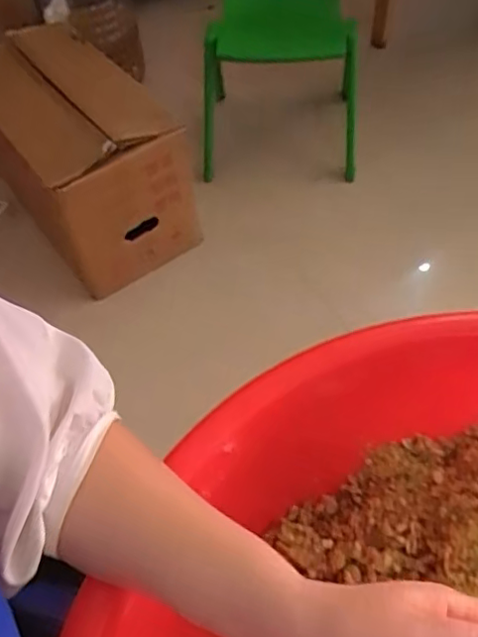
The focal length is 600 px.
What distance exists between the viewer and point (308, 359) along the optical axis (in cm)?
48.2

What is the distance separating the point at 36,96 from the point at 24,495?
4.177 feet

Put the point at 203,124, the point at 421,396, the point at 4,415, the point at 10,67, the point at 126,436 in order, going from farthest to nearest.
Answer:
1. the point at 203,124
2. the point at 10,67
3. the point at 421,396
4. the point at 126,436
5. the point at 4,415

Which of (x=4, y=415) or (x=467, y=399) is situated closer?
(x=4, y=415)

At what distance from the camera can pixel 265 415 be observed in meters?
0.473

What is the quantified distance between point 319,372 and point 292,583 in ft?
0.610

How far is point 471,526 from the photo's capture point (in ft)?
1.649

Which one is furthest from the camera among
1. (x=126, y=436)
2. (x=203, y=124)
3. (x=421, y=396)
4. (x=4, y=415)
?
(x=203, y=124)

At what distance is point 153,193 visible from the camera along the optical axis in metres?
1.363

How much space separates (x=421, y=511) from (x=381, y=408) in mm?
103

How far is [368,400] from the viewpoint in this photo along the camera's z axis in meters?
0.526

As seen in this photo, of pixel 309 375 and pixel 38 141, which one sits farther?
pixel 38 141

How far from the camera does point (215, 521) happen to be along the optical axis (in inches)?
14.80

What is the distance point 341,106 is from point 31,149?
89.5 cm

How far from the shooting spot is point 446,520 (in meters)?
0.522

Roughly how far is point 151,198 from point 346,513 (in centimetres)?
97.3

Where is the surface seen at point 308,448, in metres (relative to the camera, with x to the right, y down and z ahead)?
(0.060, 0.112, 0.522)

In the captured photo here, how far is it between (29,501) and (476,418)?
0.397m

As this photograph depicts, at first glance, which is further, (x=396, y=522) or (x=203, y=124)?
(x=203, y=124)

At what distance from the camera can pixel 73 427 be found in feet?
1.265

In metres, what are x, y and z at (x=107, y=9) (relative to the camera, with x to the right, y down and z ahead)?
(-0.421, -0.990, 1.935)

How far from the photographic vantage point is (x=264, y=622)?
0.338 meters

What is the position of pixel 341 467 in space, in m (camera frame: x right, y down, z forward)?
(0.097, 0.141, 0.571)
